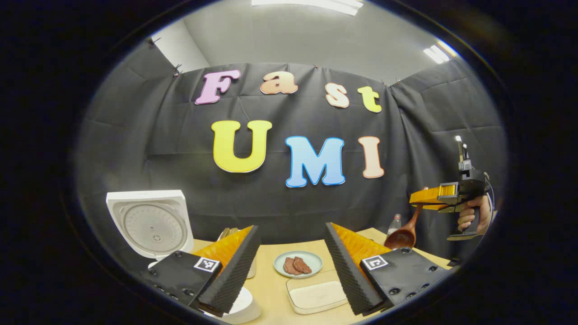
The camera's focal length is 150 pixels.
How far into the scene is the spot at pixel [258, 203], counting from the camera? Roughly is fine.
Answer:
Approx. 76 centimetres.
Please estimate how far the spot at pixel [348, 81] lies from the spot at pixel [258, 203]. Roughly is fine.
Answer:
Approx. 117 centimetres.
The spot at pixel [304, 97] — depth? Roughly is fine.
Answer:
Approx. 84 centimetres.
